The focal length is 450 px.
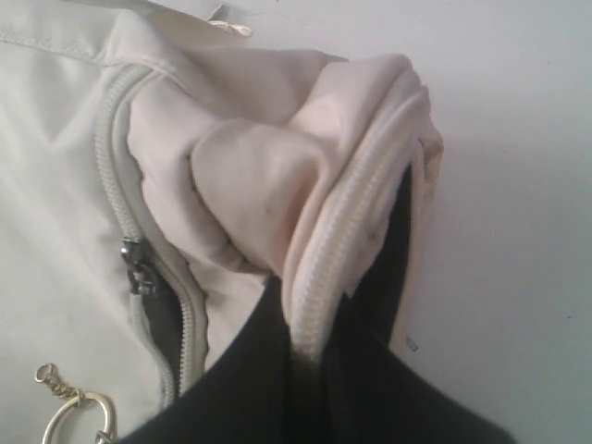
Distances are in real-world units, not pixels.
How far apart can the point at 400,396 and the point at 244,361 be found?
1.05 inches

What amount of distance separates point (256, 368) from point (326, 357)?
0.013 meters

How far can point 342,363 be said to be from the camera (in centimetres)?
8.0

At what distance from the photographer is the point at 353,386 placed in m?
0.073

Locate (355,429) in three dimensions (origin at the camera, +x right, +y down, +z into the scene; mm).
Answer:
(8, 30, 61)

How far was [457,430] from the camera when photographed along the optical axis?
6.4 cm

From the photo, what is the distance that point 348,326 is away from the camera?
0.290ft

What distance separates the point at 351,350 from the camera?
0.267 ft

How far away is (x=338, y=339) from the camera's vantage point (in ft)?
0.287

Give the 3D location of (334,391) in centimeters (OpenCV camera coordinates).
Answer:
(0.6, 3.0, 7.2)

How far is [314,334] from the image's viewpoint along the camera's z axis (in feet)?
0.294

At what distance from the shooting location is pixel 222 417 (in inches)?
2.47

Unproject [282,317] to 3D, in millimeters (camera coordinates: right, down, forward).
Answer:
(-3, 24, 96)

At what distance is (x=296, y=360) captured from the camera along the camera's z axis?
3.54 inches
